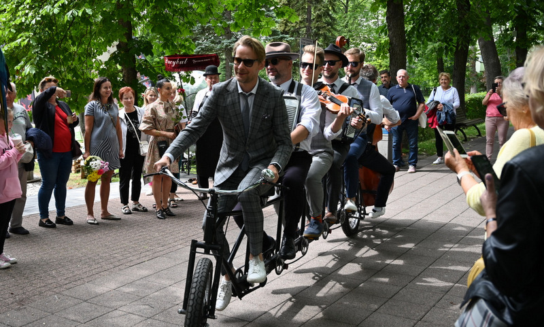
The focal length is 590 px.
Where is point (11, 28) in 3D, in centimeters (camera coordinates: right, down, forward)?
(-530, -276, 1205)

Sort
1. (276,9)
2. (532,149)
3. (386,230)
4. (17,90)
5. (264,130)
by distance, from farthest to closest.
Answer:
(276,9), (17,90), (386,230), (264,130), (532,149)

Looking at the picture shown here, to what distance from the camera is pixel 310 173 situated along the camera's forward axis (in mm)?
5992

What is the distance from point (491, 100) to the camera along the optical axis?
13930mm

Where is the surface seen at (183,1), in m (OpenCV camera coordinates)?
(-1.96, -3.60, 13.16)

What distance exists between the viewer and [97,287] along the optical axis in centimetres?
554

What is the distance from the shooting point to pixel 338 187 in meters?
6.60

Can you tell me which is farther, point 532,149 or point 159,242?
point 159,242

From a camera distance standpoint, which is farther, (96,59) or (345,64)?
(96,59)

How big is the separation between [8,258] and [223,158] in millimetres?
3124

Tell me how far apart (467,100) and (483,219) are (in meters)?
21.6

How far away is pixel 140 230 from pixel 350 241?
2.91m

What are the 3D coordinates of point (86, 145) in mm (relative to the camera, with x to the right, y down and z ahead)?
(-2709, -259, 8656)

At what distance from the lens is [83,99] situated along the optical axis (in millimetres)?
12641

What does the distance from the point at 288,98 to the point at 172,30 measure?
7735 mm

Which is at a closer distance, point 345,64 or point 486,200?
point 486,200

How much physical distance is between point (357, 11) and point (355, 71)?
4078 cm

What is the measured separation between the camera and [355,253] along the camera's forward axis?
6668 millimetres

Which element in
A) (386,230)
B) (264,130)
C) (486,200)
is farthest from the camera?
(386,230)

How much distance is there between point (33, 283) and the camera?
5.73 metres

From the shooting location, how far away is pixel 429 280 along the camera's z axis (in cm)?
565

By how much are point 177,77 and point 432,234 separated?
481 inches

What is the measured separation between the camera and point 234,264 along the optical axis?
5980 millimetres
